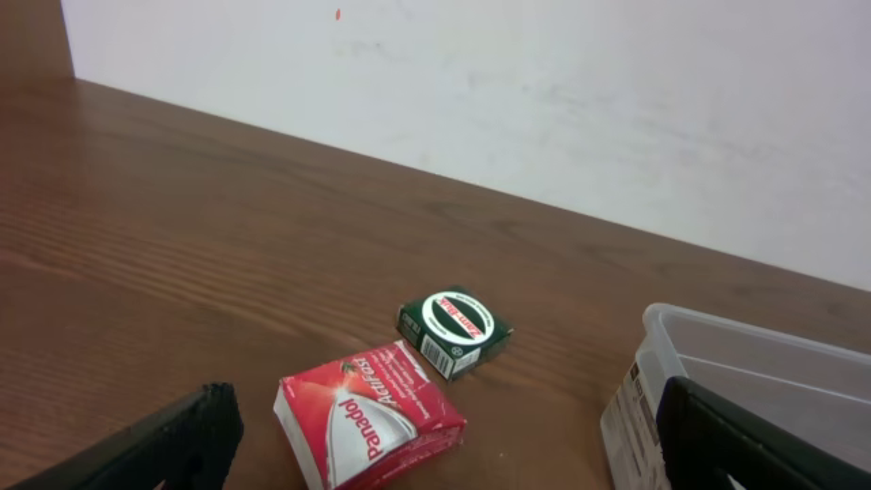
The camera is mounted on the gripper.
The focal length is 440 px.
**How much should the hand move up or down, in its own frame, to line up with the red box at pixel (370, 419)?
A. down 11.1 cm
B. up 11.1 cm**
A

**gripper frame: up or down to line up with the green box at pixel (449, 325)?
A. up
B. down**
B

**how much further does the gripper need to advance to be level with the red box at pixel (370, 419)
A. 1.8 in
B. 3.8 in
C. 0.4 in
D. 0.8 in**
B

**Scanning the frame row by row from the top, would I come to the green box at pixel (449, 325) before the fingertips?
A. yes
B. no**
A

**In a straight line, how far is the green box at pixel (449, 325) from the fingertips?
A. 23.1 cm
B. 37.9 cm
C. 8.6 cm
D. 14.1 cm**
A

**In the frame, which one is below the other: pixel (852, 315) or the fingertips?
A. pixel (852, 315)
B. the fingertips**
B

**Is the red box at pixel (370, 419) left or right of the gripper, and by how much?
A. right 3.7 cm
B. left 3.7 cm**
B

